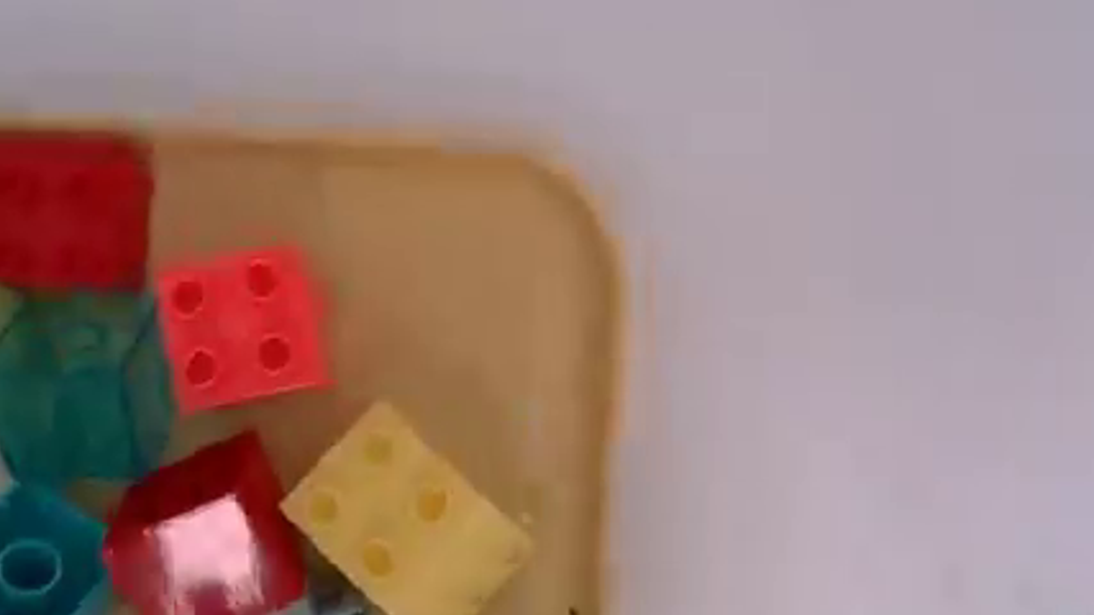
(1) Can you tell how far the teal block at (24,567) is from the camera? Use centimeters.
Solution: Estimated at 21.3 centimeters.
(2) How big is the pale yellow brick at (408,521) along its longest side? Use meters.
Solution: I'd guess 0.050 meters.
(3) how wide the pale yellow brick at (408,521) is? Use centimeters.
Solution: roughly 3.3 centimeters
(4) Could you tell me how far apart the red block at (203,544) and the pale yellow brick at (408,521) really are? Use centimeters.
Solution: 4.3 centimeters
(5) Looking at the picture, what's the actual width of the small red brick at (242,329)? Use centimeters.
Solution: roughly 3.5 centimeters
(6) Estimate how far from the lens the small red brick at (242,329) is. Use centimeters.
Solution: The small red brick at (242,329) sits about 22.0 centimeters away.
